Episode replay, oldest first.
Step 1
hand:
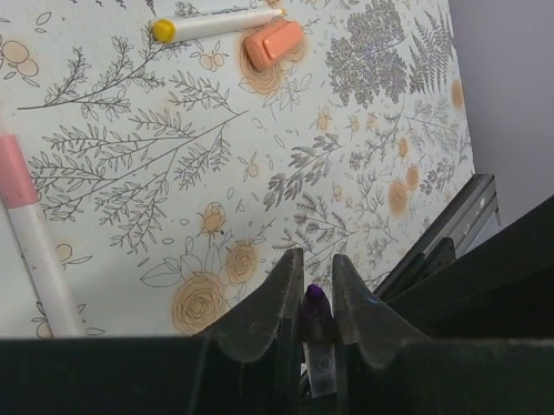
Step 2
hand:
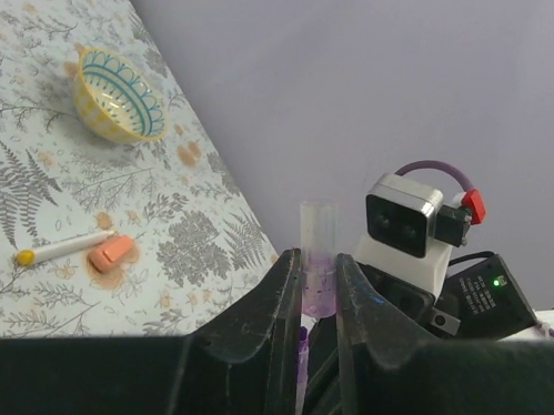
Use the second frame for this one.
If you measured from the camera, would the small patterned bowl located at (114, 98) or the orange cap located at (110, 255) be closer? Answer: It looks like the orange cap is nearer.
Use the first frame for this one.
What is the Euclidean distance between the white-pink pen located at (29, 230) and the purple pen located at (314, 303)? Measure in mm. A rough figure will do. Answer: Looks like 147mm.
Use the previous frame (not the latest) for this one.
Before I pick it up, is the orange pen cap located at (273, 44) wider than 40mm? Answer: No.
